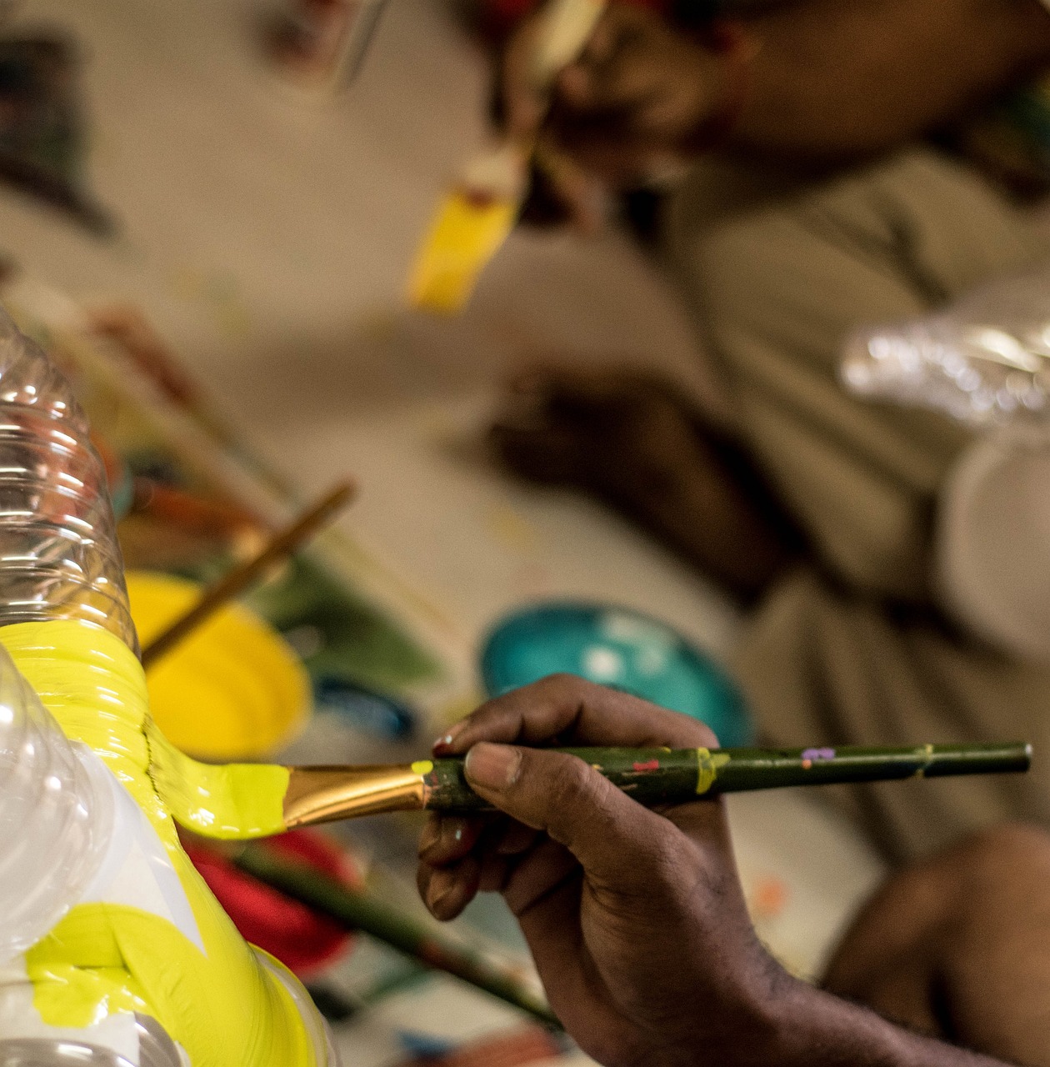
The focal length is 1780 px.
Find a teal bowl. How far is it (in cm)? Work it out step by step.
Location: (613, 662)
Edge pixels: (492, 629), (742, 696)
Apparent size = √((742 − 492)² + (696 − 629)²) = 259 px
Real size ≈ 11.6 cm
Distance = focal length × real size ÷ apparent size = 1780 × 11.6 ÷ 259 = 79.7 cm
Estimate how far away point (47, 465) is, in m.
0.468
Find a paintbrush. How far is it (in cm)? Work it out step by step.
Location: (452, 793)
Edge pixels: (164, 793), (1029, 754)
Apparent size = √((1029 − 164)² + (793 − 754)²) = 866 px
Real size ≈ 23.6 cm
Distance = focal length × real size ÷ apparent size = 1780 × 23.6 ÷ 866 = 48.5 cm
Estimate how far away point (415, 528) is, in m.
0.928
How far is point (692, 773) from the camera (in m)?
0.493
